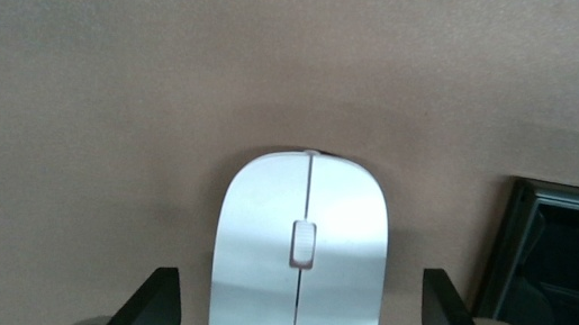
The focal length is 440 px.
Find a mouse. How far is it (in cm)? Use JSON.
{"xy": [300, 252], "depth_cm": 14.2}
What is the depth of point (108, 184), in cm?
15.0
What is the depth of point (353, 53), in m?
0.143
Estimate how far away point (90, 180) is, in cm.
14.9
